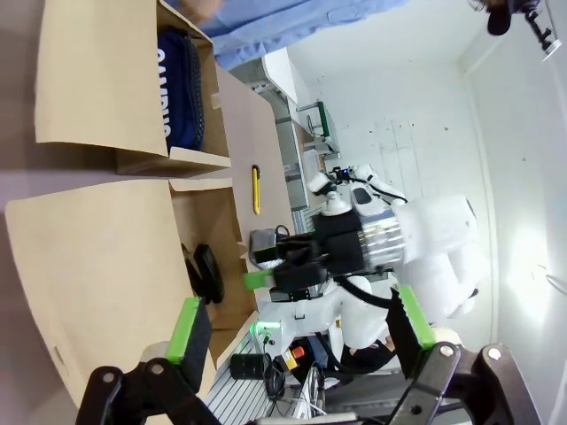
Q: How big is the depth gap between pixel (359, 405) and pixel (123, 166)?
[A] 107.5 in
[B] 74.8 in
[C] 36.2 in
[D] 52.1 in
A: [A]
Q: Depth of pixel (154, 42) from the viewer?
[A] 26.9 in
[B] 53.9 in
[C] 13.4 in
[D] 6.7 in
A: [C]
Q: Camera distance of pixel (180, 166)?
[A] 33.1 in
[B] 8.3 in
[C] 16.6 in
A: [C]
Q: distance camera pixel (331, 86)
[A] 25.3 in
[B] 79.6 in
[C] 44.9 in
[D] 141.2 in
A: [D]
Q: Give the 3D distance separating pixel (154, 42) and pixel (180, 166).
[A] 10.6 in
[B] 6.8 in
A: [B]
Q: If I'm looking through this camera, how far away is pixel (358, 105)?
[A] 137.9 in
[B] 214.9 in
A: [A]
